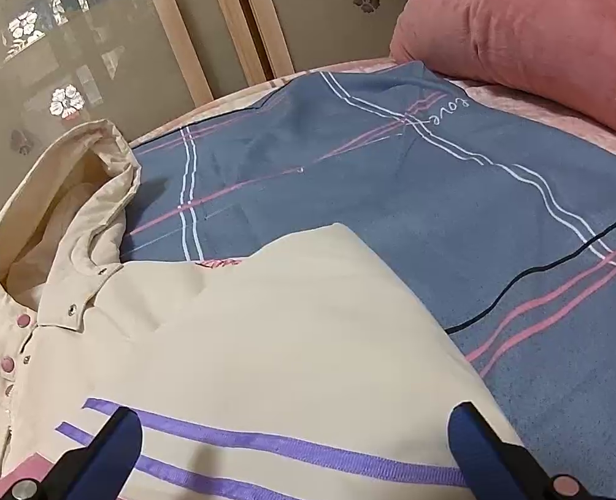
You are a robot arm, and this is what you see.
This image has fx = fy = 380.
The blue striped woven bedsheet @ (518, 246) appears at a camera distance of 25 cm.
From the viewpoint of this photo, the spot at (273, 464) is 13 cm away.
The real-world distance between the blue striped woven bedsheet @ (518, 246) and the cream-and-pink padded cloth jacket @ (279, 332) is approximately 19 cm.
